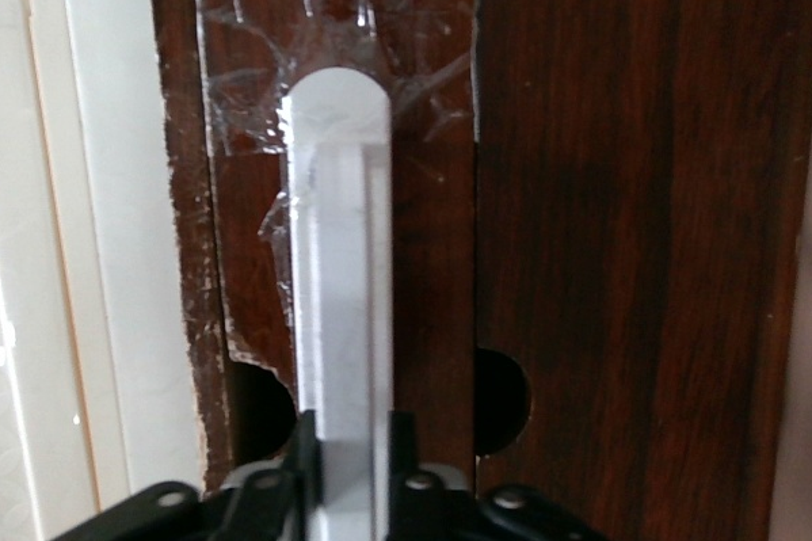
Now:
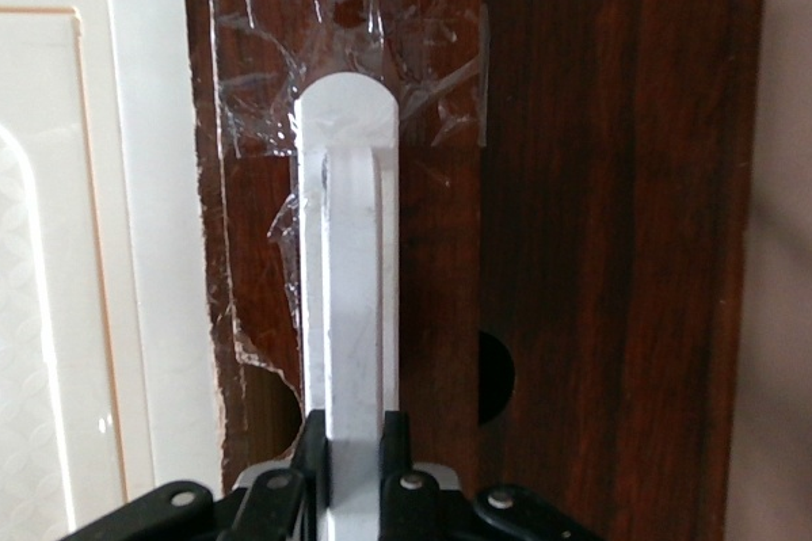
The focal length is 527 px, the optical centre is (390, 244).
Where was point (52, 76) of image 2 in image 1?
[0, 63]
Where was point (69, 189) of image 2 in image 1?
[27, 191]
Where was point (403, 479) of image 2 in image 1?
on the gripper
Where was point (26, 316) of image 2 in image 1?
out of view
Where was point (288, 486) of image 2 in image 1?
on the gripper
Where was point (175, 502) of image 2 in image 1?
on the gripper
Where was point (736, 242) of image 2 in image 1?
[788, 248]
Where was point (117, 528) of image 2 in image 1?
on the gripper
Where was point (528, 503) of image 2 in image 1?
on the gripper
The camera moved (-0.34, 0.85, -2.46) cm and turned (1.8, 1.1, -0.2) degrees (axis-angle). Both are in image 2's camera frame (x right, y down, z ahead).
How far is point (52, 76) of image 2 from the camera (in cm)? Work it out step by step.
Same point in image 1: (0, 63)
Lens distortion: small
With the camera's turn undone = (0, 63) rotated by (-1.8, -1.1, 0.2) degrees = (-11, 77)
Shift in x = -11 − 52 = -63 px
Pixels from centre = -11 − 390 = -401 px
Depth = (focal length × move right − pixels from centre × move ahead) / shift = (527 × (-0.34) − (-401) × (-2.46)) / (-63) = (-179.18 − 986.46) / (-63) = -1165.64 / (-63) = 18.5 cm
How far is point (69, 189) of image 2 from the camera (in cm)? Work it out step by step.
Same point in image 1: (27, 191)
Lens distortion: small
With the camera's turn undone = (27, 191) rotated by (-1.8, -1.1, 0.2) degrees = (13, 206)
Shift in x = 13 − 69 = -56 px
Pixels from centre = 13 − 390 = -377 px
Depth = (focal length × move right − pixels from centre × move ahead) / shift = (527 × (-0.34) − (-377) × (-2.46)) / (-56) = (-179.18 − 927.42) / (-56) = -1106.6 / (-56) = 19.8 cm
